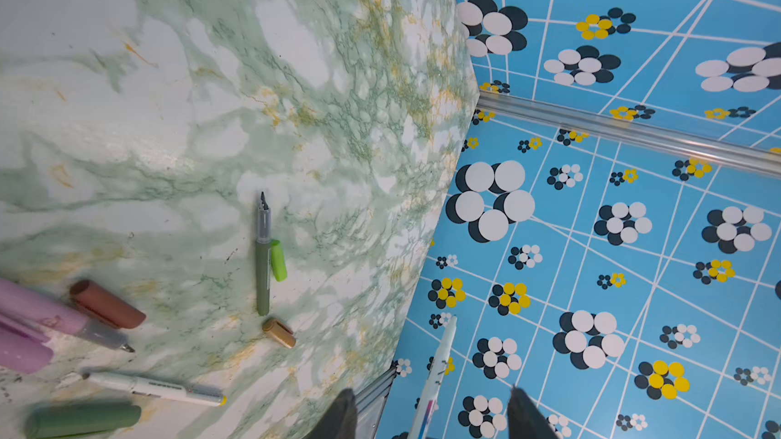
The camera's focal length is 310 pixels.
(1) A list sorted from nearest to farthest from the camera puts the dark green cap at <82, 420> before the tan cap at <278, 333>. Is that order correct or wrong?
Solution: Correct.
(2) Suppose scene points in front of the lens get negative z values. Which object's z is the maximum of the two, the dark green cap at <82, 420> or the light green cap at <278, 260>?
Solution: The dark green cap.
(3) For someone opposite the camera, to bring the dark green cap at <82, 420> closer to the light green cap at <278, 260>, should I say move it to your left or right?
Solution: Left.
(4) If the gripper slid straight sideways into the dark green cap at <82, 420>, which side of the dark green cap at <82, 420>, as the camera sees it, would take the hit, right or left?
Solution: Right.
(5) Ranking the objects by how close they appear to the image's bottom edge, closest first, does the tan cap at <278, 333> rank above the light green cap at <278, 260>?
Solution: Yes.
